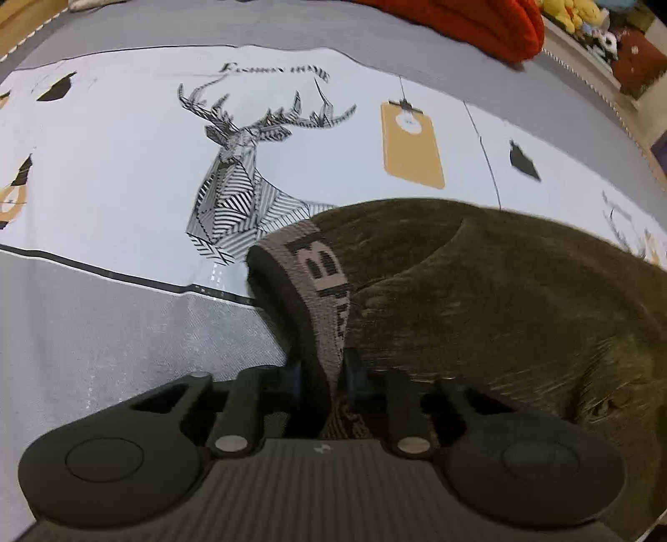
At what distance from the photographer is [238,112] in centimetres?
25.9

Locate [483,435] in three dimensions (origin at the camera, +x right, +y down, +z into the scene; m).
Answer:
(0.038, 0.037, 0.059)

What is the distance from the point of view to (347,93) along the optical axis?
0.30m

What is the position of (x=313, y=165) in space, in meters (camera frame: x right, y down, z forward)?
(-0.009, -0.093, 0.246)

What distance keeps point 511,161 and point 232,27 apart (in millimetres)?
445

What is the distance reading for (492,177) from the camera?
294 millimetres

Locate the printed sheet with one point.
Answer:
[124,166]

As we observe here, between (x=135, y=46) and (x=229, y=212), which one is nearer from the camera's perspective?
(x=229, y=212)

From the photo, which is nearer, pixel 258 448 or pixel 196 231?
pixel 258 448

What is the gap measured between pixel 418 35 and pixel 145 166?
0.55 metres

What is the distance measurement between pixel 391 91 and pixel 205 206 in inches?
10.49

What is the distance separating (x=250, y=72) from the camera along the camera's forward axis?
29.1 centimetres

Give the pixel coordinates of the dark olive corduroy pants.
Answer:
(500, 308)

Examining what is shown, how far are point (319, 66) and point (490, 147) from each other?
0.23 metres

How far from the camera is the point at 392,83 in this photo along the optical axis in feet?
1.08

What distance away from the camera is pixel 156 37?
31.4 cm

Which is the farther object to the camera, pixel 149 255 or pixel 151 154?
pixel 151 154

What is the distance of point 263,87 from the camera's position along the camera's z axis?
280mm

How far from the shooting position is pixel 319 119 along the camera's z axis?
0.27m
